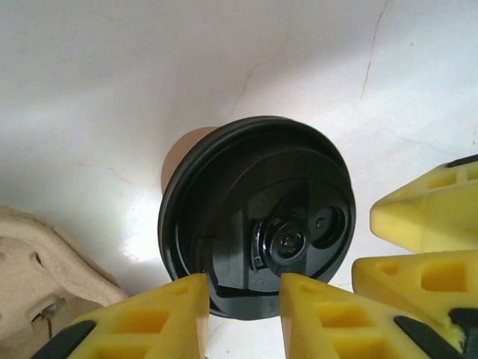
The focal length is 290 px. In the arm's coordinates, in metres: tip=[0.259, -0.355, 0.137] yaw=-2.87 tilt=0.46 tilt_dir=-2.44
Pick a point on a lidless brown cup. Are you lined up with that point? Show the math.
Lidless brown cup: at (181, 142)
Where the gripper would land: (229, 268)
Error right in the picture ≈ 0.009 m (as if seen from straight overhead; perspective puts the point's pixel left of the landing spot)
Error up in the picture ≈ 0.033 m
Picture right, in the arm's axes = (cos(yaw), sin(yaw)) = (cos(-2.87), sin(-2.87)) = (-0.963, -0.268)
Picture up, in the arm's axes = (-sin(yaw), cos(yaw)) = (0.268, -0.963)
Move = error right × picture right + error up × picture up = 0.009 × (-0.963, -0.268) + 0.033 × (0.268, -0.963) = (0.000, -0.034) m
New position = tip + move = (0.259, -0.355) + (0.000, -0.034) = (0.259, -0.389) m
Distance to move = √(0.000² + (-0.034)²) = 0.034 m
Lined up (within 0.02 m)? 0.034 ≥ 0.02, so no
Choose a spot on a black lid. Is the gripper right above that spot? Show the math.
Black lid: at (258, 206)
Where the gripper would land: (229, 268)
Error right in the picture ≈ 0.011 m
Error up in the picture ≈ 0.022 m
Picture right, in the arm's axes = (cos(yaw), sin(yaw)) = (cos(-2.87), sin(-2.87)) = (-0.963, -0.268)
Picture up, in the arm's axes = (-sin(yaw), cos(yaw)) = (0.268, -0.963)
Move = error right × picture right + error up × picture up = 0.011 × (-0.963, -0.268) + 0.022 × (0.268, -0.963) = (-0.005, -0.024) m
New position = tip + move = (0.259, -0.355) + (-0.005, -0.024) = (0.254, -0.379) m
Distance to move = √((-0.005)² + (-0.024)²) = 0.025 m
Lined up (within 0.02 m)? 0.025 ≥ 0.02, so no
